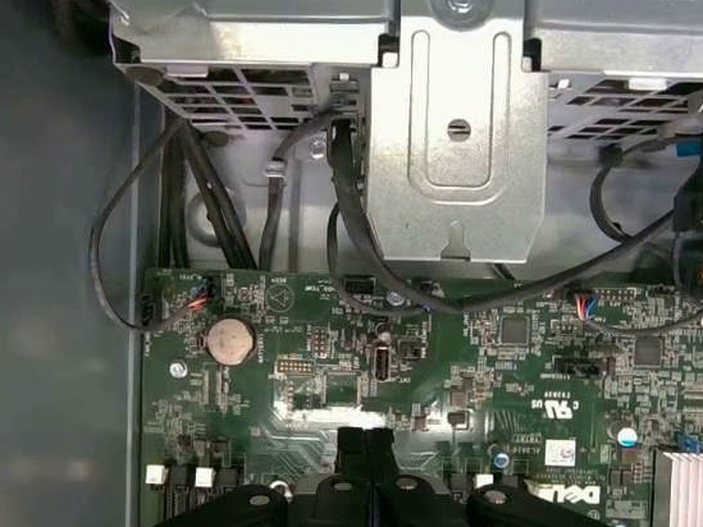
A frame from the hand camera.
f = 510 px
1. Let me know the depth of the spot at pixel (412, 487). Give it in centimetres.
Around 11 centimetres.
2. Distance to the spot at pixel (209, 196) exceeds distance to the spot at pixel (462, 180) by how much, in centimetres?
Around 9 centimetres.
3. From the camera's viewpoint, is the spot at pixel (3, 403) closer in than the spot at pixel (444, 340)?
Yep.
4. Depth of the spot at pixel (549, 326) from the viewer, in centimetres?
Around 22 centimetres.
